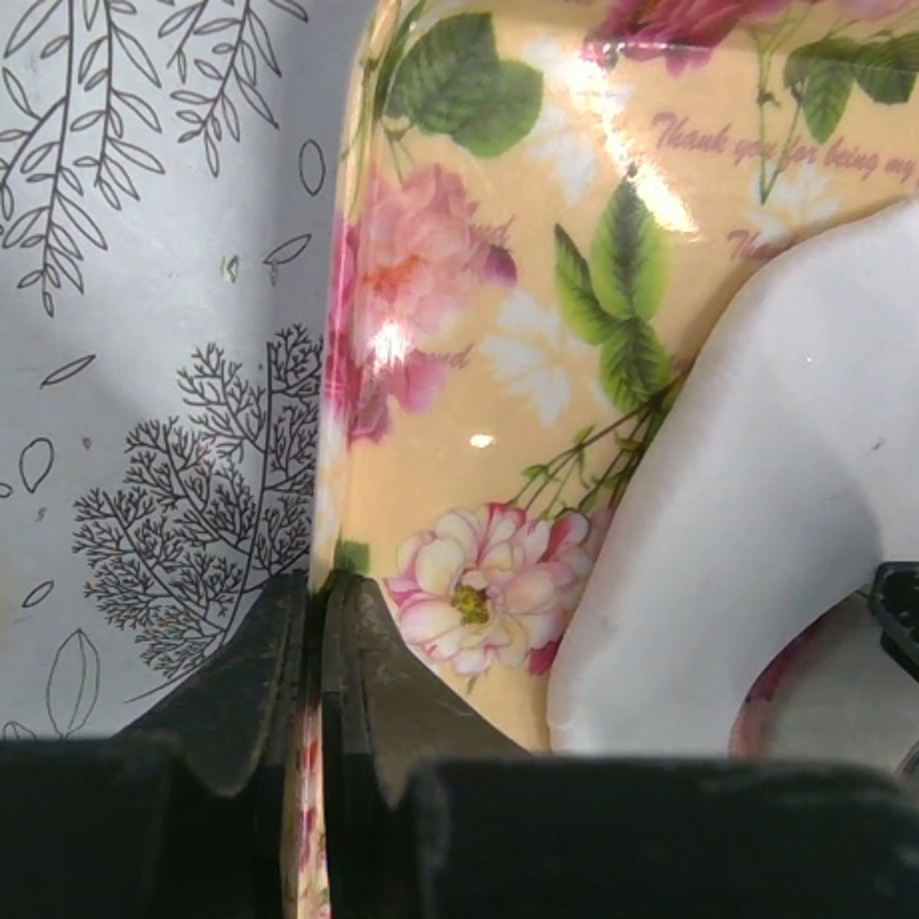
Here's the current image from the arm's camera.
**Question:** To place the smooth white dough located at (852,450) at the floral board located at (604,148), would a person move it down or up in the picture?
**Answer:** up

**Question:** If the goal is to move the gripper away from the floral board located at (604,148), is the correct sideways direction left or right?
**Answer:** left

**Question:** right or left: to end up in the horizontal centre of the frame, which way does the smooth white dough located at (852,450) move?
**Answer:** left

